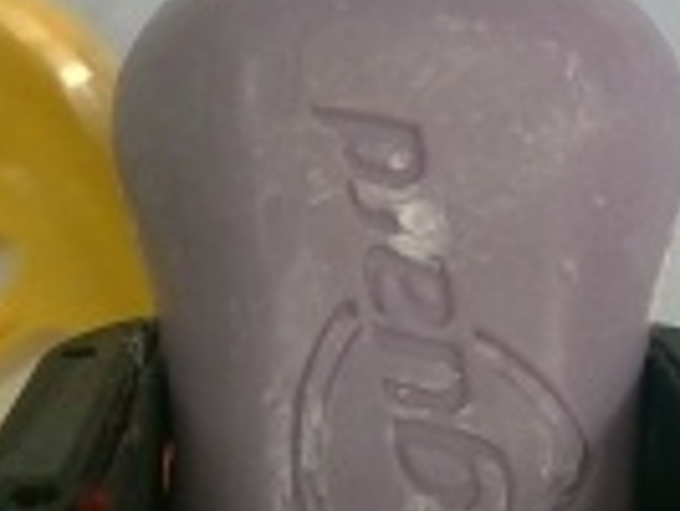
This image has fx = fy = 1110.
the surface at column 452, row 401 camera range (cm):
7.3
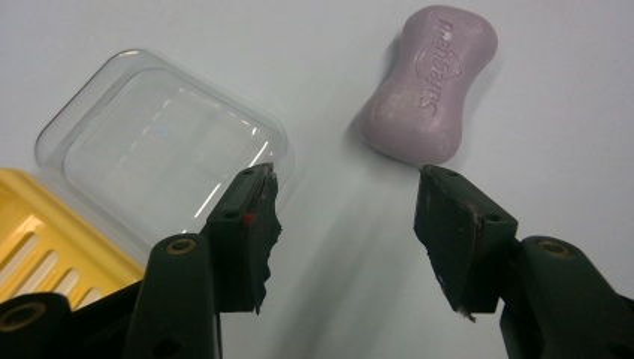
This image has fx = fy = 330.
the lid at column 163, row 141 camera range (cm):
19.7
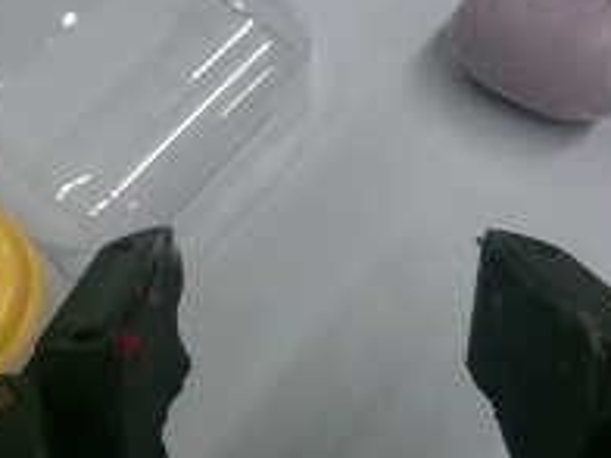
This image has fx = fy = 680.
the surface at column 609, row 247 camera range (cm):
17.7
